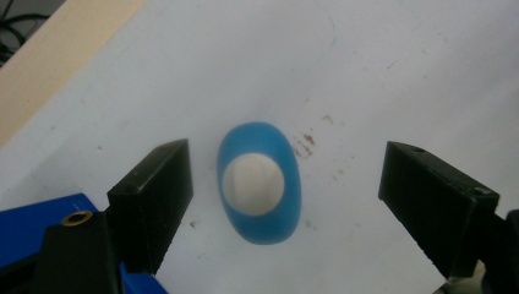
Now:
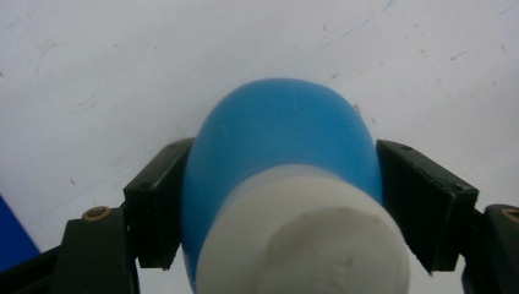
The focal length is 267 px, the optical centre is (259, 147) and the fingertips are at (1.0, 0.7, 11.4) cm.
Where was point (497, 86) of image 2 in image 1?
[428, 78]
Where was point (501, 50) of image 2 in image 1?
[423, 53]
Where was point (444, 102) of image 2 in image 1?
[391, 98]
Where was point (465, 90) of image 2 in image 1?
[404, 86]
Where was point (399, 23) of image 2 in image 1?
[343, 54]
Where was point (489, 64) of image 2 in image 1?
[416, 65]
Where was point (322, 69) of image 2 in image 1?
[297, 97]
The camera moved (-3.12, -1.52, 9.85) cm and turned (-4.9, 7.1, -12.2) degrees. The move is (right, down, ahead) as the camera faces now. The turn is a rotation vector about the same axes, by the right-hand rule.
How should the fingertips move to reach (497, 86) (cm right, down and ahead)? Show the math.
Match in image 1: (428, 78)
Lens distortion: small
Without the rotation = (428, 78) rotated by (4.9, -7.1, 12.2) degrees = (400, 91)
Shift in x = 400 − 497 = -97 px
Pixels from centre = 400 − 259 = 141 px
Depth = (focal length × move right − pixels from centre × move ahead) ÷ shift = (267 × (-3.12) − 141 × 9.85) ÷ (-97) = (-833.04 − 1388.85) ÷ (-97) = -2221.89 ÷ (-97) = 22.9 cm
Right of the camera ≈ 20.7 cm
Down from the camera ≈ -5.3 cm
Offset = (right, down, depth) − fingertips = (20.7, -5.3, 22.9) − (1.0, 0.7, 11.4) = (19.7, -6.0, 11.5) cm
Between the fingers? no
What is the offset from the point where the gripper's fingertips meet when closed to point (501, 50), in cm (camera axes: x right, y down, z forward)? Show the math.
Match in image 1: (423, 53)
Lens distortion: small
Without the rotation = (423, 53) rotated by (4.9, -7.1, 12.2) degrees = (402, 67)
Shift in x = 402 − 501 = -99 px
Pixels from centre = 402 − 259 = 143 px
Depth = (focal length × move right − pixels from centre × move ahead) ÷ shift = (267 × (-3.12) − 143 × 9.85) ÷ (-99) = (-833.04 − 1408.55) ÷ (-99) = -2241.59 ÷ (-99) = 22.6 cm
Right of the camera ≈ 20.7 cm
Down from the camera ≈ -8.3 cm
Offset = (right, down, depth) − fingertips = (20.7, -8.3, 22.6) − (1.0, 0.7, 11.4) = (19.7, -9.0, 11.2) cm
Between the fingers? no
